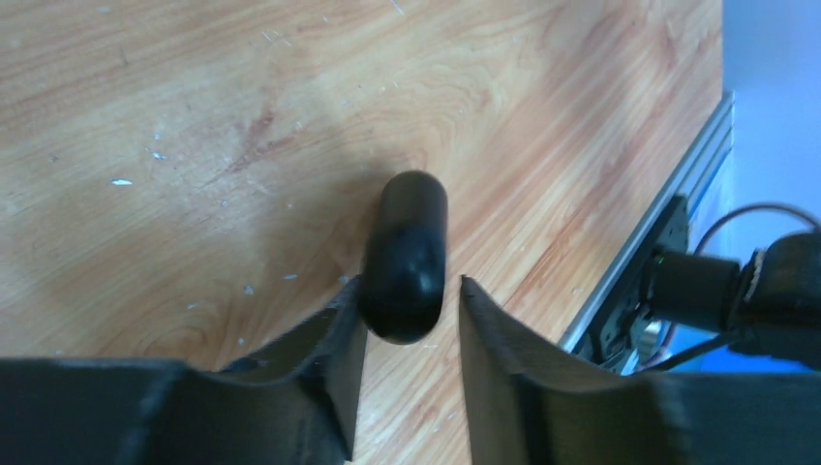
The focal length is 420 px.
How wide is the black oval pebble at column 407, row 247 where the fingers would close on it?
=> roughly 2.2 centimeters
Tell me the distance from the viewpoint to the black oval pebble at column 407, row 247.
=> 11.3 centimeters.
